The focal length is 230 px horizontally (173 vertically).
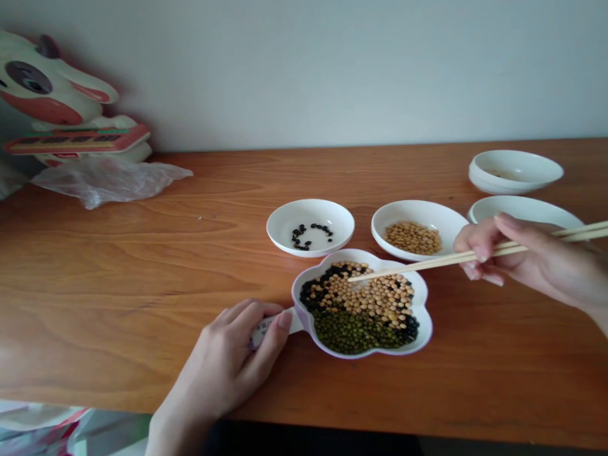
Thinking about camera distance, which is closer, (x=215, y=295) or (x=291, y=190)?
(x=215, y=295)

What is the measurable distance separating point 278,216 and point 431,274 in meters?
0.226

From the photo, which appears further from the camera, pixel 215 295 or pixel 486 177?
pixel 486 177

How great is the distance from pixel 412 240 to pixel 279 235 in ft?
0.614

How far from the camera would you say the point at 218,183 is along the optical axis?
1.554 ft

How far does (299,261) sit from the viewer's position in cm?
34.2

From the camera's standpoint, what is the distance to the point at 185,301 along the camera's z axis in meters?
0.302

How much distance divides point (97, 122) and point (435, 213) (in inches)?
27.85

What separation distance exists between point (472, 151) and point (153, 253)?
0.689 meters

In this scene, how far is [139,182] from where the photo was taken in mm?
452

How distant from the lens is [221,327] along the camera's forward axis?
22.2cm

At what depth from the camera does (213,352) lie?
0.683 feet

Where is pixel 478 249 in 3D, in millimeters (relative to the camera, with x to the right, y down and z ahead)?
(139, 22, 190)

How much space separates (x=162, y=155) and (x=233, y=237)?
0.411m

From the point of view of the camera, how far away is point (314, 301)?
279mm

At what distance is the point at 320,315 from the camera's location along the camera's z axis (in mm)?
264

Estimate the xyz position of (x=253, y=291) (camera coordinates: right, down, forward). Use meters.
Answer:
(-0.065, 0.108, 0.307)

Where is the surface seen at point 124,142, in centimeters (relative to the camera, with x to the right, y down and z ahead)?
(-36.3, -23.1, 45.4)

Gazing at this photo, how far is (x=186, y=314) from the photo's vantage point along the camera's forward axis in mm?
290

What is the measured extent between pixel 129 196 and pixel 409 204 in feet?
1.673
